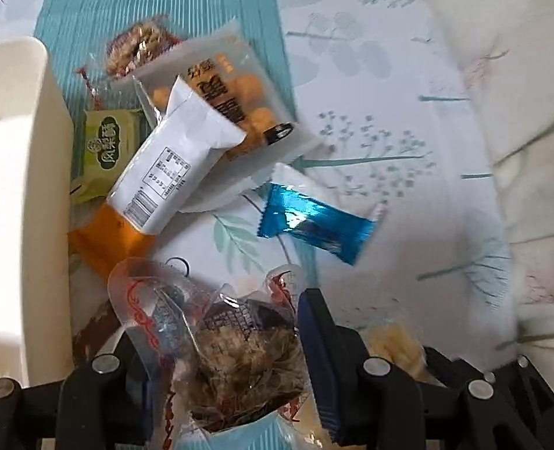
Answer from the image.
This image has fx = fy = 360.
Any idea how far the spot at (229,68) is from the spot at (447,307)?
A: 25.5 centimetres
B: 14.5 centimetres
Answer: A
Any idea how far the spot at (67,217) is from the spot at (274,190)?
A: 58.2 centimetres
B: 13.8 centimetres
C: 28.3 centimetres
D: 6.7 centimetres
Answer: B
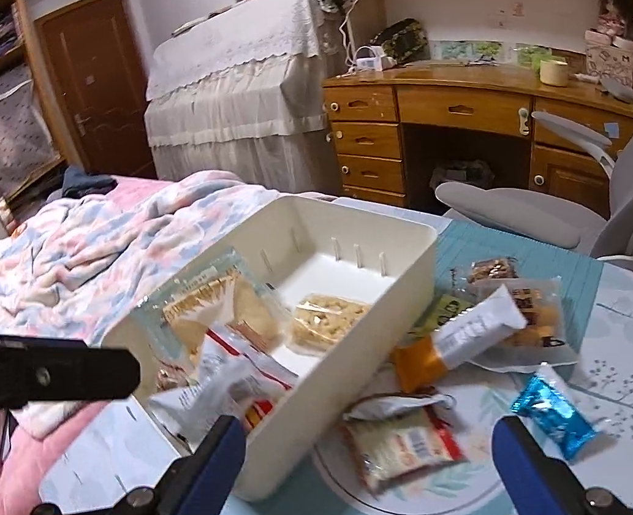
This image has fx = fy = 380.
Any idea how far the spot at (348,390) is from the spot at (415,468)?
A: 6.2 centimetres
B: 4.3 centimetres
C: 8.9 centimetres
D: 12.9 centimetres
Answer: C
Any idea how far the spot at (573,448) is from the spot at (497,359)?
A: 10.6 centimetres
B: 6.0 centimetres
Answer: A
